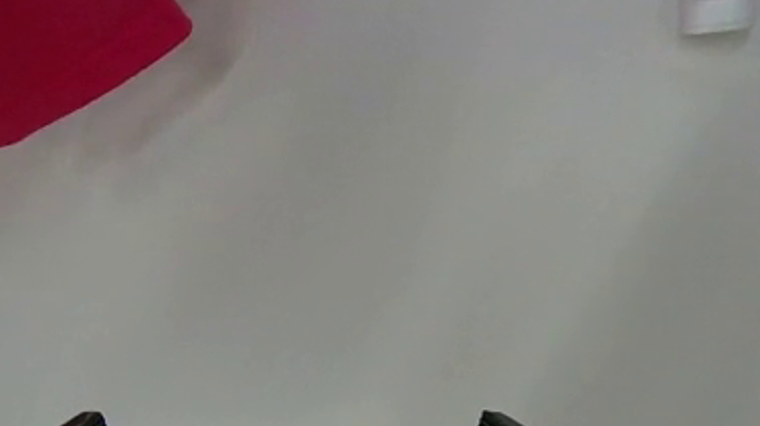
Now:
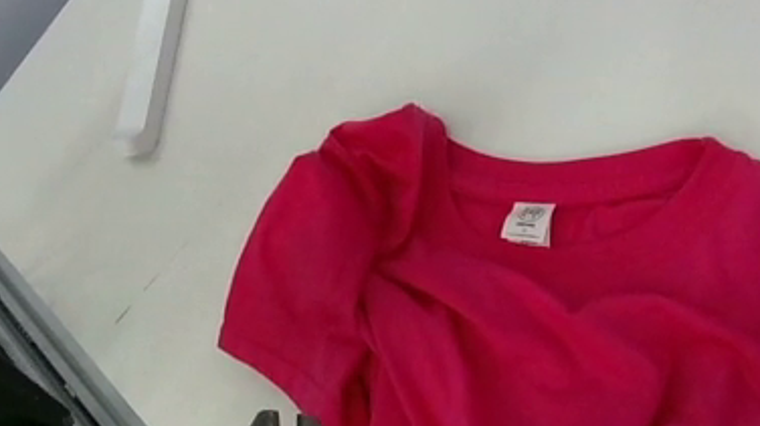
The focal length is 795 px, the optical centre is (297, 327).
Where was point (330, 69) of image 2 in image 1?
out of view
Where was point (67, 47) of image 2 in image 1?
out of view
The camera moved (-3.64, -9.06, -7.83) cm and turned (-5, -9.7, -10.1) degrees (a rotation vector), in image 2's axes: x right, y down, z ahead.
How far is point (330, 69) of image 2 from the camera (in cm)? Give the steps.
Match in image 1: out of view, so can't triangulate
Depth ≈ 57.6 cm
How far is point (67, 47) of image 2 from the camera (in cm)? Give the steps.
Match in image 1: out of view, so can't triangulate
Depth ≈ 70.8 cm
